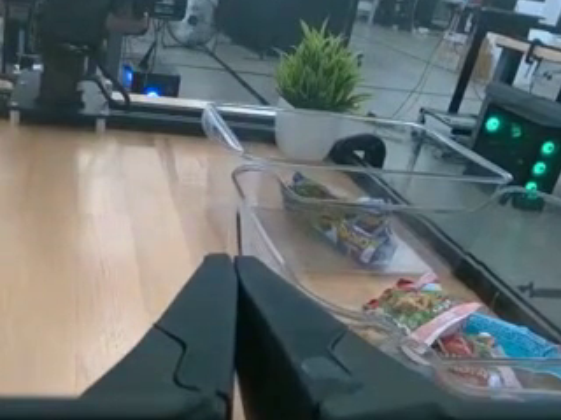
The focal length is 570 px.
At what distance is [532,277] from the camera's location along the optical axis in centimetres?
49.4

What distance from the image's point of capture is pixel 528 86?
139.76 inches

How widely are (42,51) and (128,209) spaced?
0.282 m

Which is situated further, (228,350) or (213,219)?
(213,219)

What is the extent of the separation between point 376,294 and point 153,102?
45.2 centimetres

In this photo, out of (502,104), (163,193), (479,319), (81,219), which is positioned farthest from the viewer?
(502,104)

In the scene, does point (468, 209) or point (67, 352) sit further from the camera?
point (468, 209)

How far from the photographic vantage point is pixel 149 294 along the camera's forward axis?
40.5 cm

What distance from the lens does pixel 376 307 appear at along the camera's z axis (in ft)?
1.410

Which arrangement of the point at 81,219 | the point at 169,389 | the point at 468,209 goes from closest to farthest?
the point at 169,389 → the point at 81,219 → the point at 468,209

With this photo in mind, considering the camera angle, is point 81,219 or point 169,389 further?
point 81,219

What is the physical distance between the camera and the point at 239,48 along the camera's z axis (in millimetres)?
4232

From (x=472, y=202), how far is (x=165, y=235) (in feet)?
0.952

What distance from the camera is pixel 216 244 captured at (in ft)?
1.635

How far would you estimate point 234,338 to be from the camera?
0.073 meters

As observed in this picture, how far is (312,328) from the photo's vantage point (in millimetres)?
76

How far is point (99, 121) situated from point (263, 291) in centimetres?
66.5

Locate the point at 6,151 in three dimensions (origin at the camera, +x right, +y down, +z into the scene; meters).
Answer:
(-0.299, -0.064, 0.583)

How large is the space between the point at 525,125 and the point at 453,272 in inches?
120.60

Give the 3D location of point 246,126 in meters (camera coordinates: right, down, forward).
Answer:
(-0.049, -0.115, 0.788)

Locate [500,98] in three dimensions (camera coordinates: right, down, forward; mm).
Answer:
(1232, -640, 3491)

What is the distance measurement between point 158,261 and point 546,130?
3.161m

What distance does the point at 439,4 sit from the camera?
4.219 m
